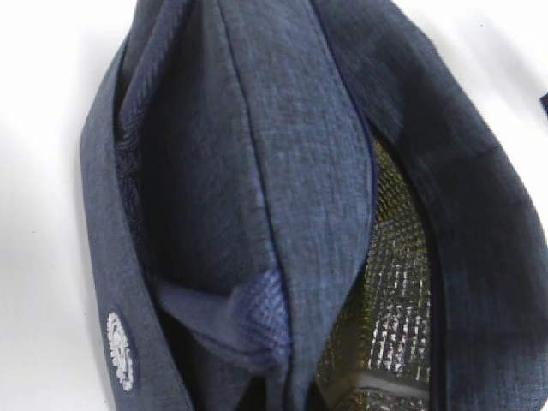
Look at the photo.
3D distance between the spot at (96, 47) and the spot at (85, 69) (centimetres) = 2.2
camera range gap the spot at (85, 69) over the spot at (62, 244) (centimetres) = 4.7
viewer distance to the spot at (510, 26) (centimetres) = 48.6
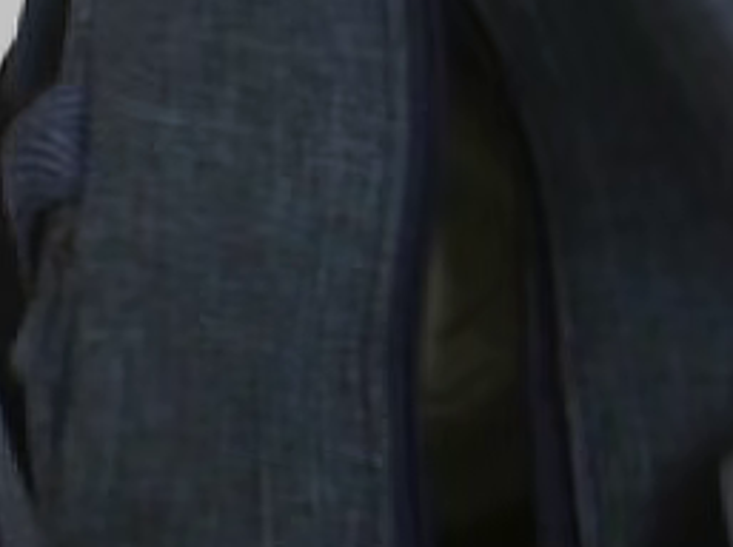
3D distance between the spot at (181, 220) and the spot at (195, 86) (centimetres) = 2.2
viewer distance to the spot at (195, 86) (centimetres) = 20.1
